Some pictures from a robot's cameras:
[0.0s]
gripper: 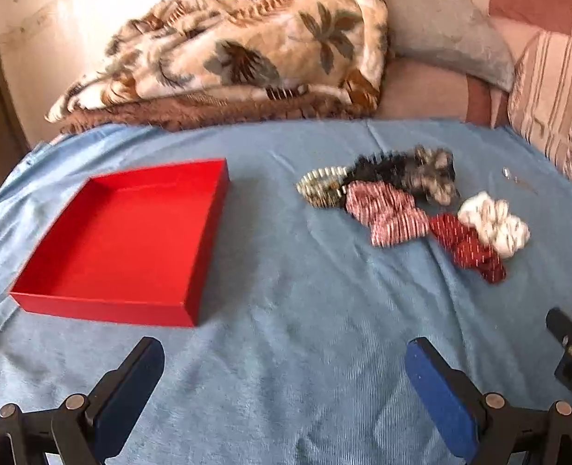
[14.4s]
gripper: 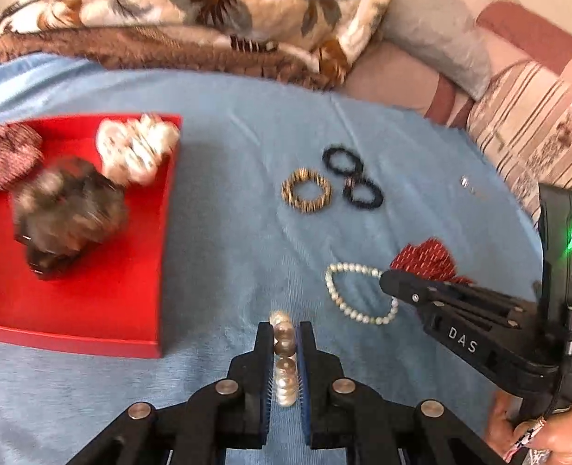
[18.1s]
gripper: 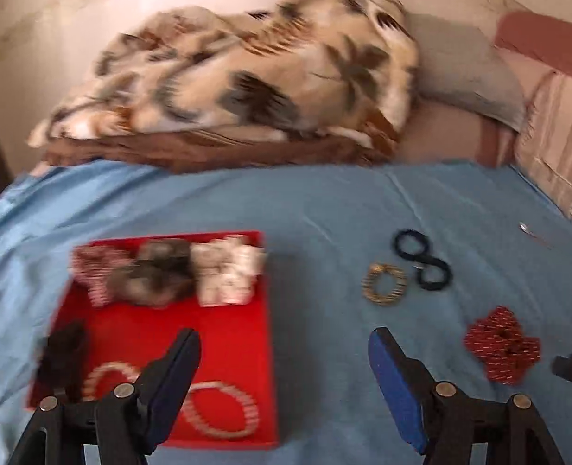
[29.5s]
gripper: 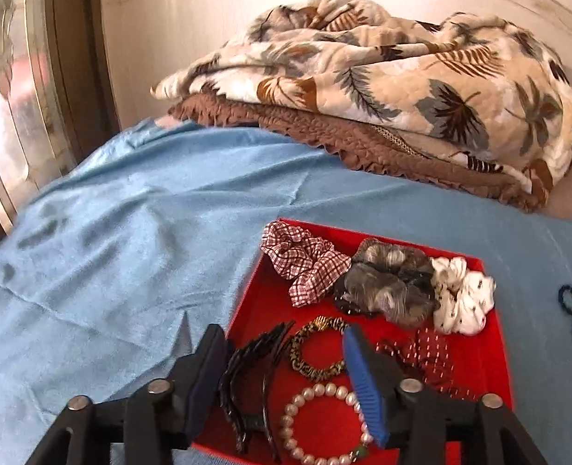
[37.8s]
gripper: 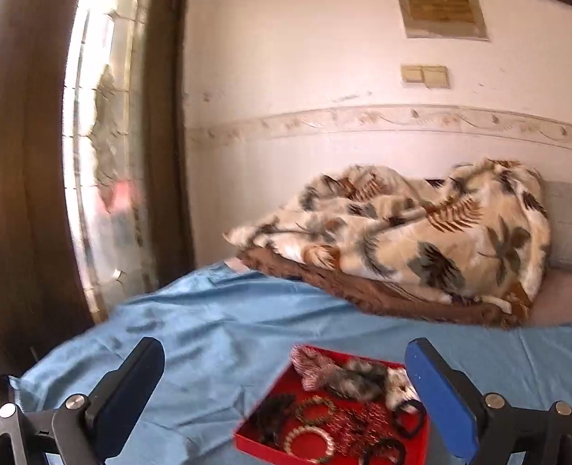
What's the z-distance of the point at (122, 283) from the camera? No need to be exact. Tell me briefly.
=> 100 cm from the camera.
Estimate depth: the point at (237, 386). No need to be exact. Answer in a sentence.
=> It's about 42 cm away.
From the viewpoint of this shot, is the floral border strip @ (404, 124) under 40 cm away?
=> Nope
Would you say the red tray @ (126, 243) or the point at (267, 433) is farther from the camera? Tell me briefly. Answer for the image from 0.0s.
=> Looks like the red tray @ (126, 243).
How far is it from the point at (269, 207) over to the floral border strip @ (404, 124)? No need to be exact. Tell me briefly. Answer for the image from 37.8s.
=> Roughly 64 cm in a straight line.
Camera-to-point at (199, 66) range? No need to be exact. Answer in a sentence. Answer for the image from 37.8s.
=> The depth is 119 cm.
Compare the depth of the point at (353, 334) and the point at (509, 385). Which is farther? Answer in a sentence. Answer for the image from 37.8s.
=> The point at (353, 334) is farther.
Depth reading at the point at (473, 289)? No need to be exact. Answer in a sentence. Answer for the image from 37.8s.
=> It's 56 cm away.
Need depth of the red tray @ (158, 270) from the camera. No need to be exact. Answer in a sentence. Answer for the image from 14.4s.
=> I'd say 16 cm.
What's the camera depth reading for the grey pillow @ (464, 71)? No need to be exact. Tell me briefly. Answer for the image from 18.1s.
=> Close to 47 cm.
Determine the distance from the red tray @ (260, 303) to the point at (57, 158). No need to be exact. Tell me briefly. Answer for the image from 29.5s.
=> Around 93 cm, point to point.
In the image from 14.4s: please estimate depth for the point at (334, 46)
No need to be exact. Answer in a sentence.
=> That's 46 cm.
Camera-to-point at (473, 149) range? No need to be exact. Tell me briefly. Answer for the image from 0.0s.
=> 46 cm or so.
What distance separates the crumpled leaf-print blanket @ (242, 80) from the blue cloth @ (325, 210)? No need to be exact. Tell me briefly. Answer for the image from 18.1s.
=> 27 cm
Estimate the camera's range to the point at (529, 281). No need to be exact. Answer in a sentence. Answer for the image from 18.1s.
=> It's about 31 cm away.
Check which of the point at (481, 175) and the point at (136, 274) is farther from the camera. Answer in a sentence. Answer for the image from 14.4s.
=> That's the point at (481, 175).
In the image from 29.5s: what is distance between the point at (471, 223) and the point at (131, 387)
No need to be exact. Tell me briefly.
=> Close to 48 cm.
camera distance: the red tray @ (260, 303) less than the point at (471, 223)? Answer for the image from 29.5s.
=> Yep
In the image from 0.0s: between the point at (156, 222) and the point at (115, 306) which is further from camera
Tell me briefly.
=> Probably the point at (156, 222).
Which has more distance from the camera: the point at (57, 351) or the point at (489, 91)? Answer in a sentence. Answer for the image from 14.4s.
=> The point at (489, 91) sits farther back.
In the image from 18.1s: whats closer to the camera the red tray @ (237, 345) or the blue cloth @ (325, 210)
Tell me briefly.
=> The red tray, it seems.
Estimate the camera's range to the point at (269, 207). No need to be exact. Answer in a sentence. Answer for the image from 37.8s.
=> The point at (269, 207) sits about 120 cm away.
